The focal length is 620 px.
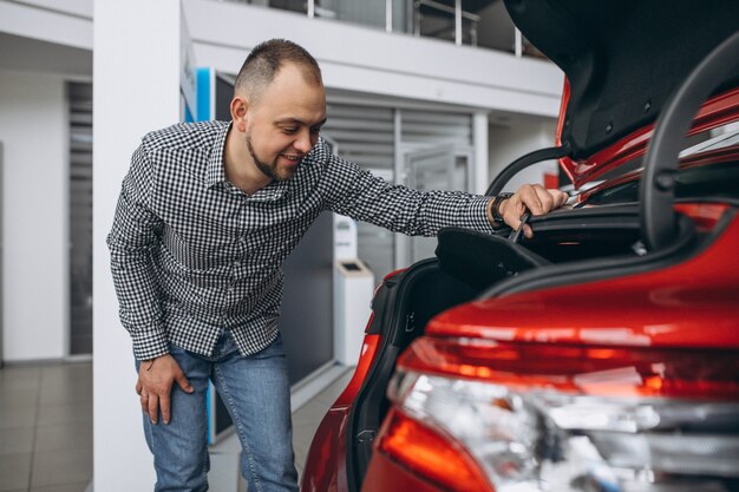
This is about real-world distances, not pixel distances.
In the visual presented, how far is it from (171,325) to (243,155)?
54cm

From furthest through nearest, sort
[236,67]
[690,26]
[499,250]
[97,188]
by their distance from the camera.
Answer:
[236,67] > [97,188] > [690,26] > [499,250]

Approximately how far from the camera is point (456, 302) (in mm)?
1482

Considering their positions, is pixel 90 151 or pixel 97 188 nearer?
pixel 97 188

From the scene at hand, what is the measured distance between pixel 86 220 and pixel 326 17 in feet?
13.8

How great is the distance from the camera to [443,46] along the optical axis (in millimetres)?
9281

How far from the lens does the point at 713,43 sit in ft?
4.29

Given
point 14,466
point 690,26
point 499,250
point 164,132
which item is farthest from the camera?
point 14,466

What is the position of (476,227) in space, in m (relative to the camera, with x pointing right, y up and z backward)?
(0.27, 0.05, -1.57)

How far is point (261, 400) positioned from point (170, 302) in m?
0.38

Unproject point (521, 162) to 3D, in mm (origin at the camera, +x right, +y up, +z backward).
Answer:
(418, 231, -1713)

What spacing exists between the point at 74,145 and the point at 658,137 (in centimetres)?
743

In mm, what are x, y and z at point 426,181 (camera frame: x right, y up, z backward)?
(875, 993, -9500)

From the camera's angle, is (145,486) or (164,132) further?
(145,486)

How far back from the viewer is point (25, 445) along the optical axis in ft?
12.7

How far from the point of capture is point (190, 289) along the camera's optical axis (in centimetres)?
171

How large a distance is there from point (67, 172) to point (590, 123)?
6675 millimetres

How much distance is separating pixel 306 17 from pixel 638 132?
7.32 m

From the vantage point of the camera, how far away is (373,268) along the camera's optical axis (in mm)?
9562

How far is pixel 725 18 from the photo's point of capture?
1281mm

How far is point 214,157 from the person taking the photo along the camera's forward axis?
5.17ft

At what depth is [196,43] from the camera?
754 centimetres

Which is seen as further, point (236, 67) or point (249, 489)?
point (236, 67)
